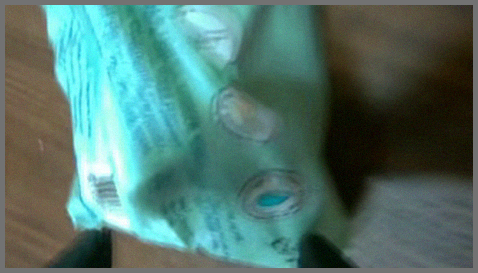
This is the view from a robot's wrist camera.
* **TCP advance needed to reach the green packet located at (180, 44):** 5 mm.
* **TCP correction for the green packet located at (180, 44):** Left: 4 mm, then up: 44 mm.
